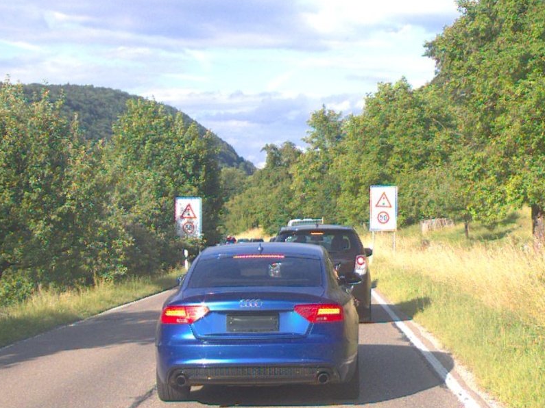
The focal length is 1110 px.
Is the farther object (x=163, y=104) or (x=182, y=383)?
(x=163, y=104)

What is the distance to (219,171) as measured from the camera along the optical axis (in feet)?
205

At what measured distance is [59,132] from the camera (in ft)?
101

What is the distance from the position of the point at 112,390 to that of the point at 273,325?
2445 millimetres

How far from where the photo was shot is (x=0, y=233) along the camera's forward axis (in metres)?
30.3

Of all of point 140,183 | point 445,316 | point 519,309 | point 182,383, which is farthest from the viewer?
point 140,183

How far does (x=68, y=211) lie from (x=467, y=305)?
596 inches

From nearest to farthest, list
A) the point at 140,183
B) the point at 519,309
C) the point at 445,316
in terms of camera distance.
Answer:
1. the point at 519,309
2. the point at 445,316
3. the point at 140,183

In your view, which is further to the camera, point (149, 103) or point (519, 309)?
point (149, 103)

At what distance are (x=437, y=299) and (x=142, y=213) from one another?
3248 centimetres

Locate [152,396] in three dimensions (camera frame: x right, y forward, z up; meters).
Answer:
(-1.13, 10.51, -1.73)

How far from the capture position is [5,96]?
101ft

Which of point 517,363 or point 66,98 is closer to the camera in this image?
point 517,363

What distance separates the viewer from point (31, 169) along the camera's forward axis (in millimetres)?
29998

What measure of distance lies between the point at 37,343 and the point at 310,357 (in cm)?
845

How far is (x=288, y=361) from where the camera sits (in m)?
9.02

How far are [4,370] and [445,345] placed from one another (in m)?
5.58

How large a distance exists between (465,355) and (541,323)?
1850mm

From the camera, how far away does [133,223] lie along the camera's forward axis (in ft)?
157

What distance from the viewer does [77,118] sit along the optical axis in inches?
1266

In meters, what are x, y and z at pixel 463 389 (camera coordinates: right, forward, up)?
(1.86, 10.67, -1.72)

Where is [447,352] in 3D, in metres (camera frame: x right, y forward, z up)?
(2.21, 13.81, -1.79)

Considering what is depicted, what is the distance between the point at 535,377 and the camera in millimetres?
10030
